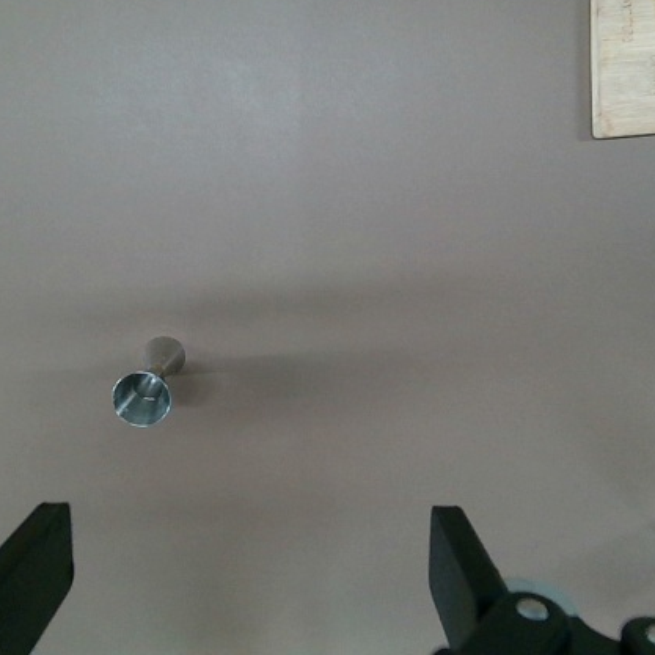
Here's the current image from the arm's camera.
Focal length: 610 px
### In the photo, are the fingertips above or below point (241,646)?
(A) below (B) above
(B)

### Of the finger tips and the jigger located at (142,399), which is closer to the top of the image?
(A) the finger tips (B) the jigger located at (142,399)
(B)

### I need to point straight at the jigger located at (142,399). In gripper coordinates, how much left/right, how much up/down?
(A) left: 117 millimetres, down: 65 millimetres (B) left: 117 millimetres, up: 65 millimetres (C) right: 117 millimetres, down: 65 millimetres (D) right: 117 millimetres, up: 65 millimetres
(A)

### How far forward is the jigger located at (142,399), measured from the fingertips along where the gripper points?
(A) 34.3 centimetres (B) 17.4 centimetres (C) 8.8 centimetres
(A)

